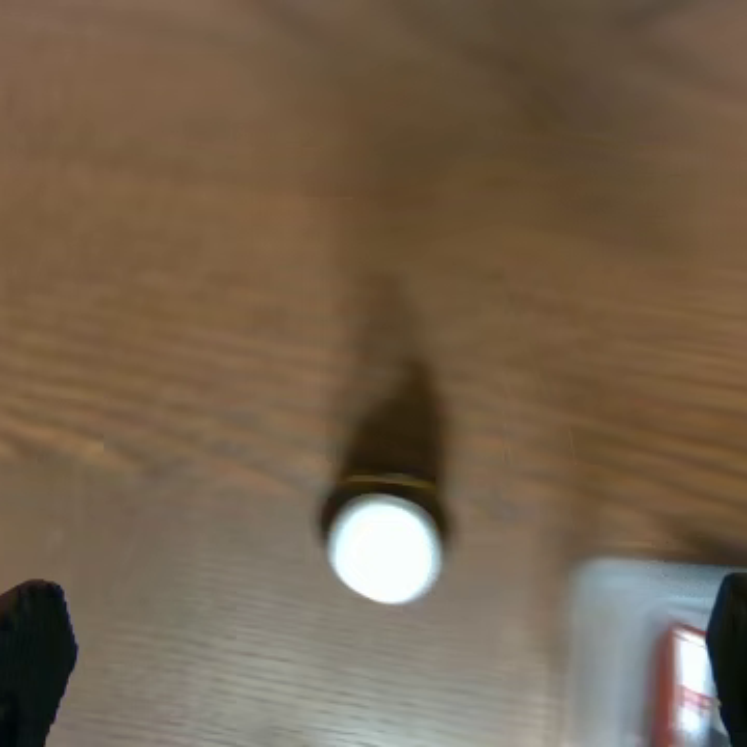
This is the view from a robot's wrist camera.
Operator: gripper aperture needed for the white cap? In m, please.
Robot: About 0.034 m.
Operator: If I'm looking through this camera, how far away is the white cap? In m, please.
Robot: About 0.202 m.
